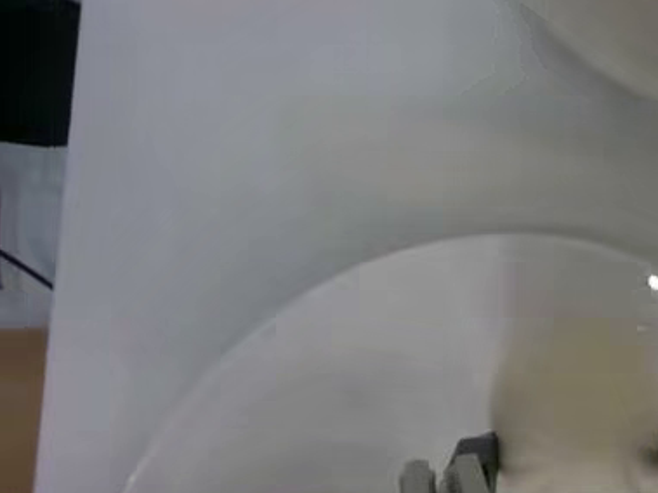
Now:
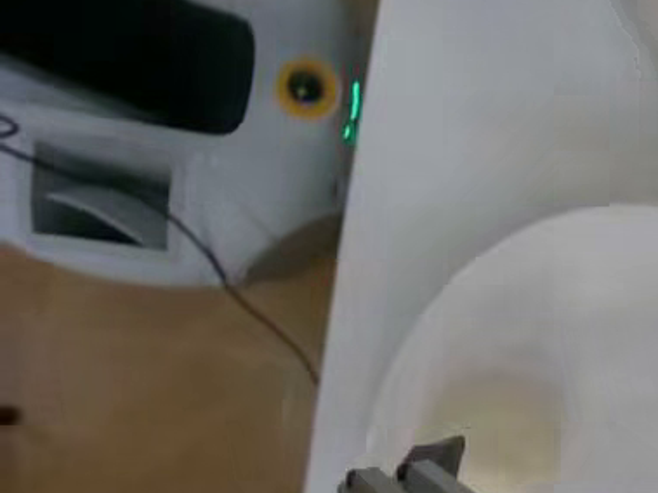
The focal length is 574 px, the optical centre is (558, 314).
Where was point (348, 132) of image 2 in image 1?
hidden
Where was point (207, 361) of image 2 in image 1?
hidden
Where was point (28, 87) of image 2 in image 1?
out of view
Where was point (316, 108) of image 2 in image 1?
hidden
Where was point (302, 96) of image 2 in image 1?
hidden
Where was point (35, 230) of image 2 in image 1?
out of view
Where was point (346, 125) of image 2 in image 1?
hidden
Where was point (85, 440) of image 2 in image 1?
out of view
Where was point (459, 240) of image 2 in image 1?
[239, 300]
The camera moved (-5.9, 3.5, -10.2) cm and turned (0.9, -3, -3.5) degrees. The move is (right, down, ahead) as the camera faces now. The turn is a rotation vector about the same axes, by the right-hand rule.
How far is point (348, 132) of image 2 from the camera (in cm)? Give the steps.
Match in image 1: hidden, so can't triangulate
Depth by eye: about 83.9 cm
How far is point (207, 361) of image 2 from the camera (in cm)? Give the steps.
Match in image 1: hidden, so can't triangulate
Depth by eye: about 101.8 cm
